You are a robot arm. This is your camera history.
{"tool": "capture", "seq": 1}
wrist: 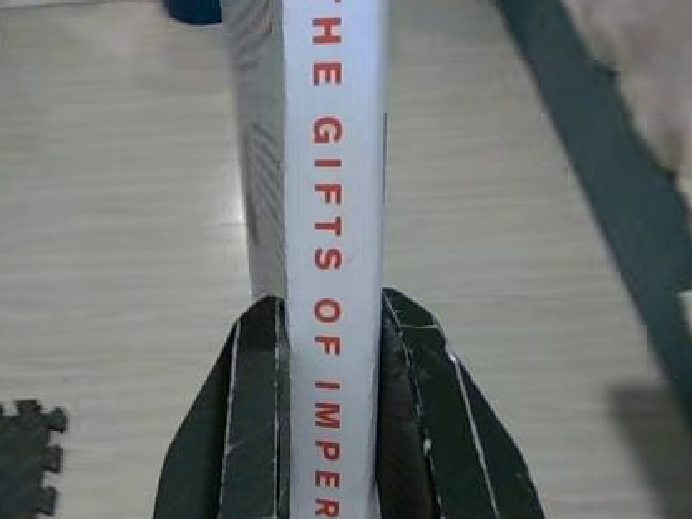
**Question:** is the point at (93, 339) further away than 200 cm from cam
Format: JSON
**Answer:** {"result": false}

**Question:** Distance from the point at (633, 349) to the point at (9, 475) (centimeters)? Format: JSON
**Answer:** {"result_cm": 82.5}

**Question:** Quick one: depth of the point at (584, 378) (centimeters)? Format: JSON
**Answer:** {"result_cm": 92.8}

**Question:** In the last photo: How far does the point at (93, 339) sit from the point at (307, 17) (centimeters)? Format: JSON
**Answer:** {"result_cm": 95.1}

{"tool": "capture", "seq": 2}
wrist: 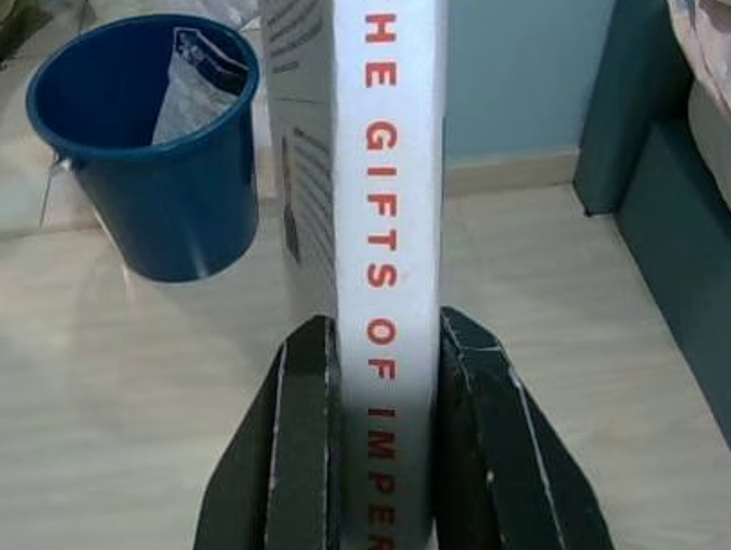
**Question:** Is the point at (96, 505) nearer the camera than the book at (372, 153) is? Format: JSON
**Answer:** {"result": false}

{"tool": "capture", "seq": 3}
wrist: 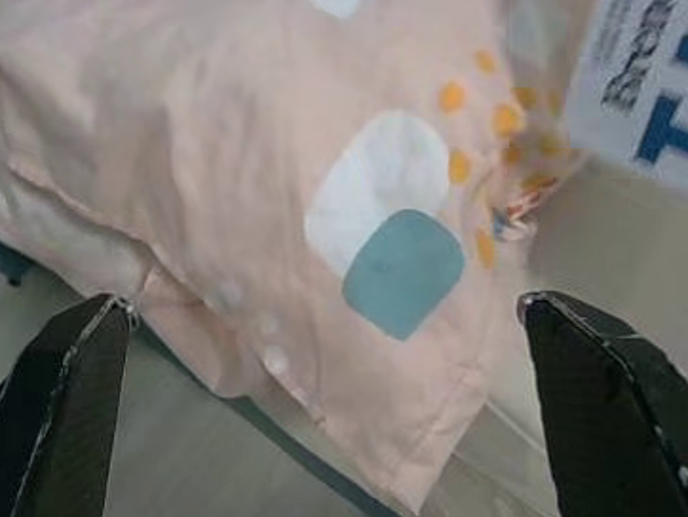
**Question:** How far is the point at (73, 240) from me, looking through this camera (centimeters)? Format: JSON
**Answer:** {"result_cm": 42.9}

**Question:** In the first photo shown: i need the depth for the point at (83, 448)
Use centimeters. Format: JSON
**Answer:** {"result_cm": 85.3}

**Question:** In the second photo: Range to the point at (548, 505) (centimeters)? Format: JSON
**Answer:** {"result_cm": 7.0}

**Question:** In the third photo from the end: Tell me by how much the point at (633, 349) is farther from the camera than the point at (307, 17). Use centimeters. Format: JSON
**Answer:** {"result_cm": 88.1}

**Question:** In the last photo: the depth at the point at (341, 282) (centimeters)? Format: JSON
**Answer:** {"result_cm": 32.0}

